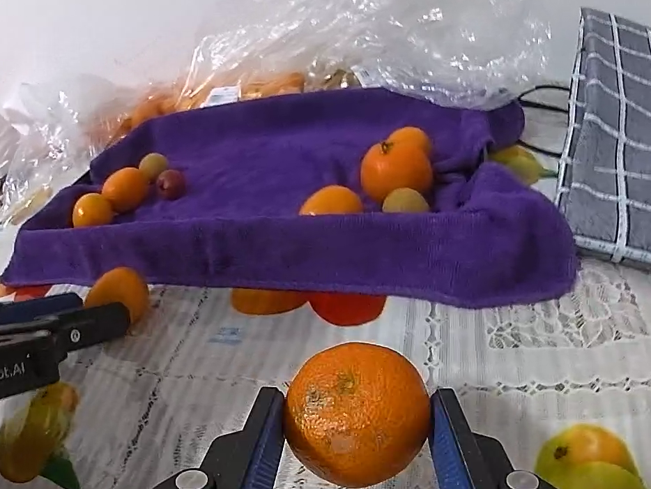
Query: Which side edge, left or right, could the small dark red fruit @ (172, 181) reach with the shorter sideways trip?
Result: left
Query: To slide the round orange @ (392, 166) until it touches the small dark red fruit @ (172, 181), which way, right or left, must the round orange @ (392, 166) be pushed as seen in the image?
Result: left
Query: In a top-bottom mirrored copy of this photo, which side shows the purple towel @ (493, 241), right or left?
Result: right
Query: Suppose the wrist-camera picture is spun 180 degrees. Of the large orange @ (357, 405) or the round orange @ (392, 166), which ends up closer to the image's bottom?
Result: the round orange
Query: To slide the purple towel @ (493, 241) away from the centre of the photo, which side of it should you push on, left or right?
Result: left
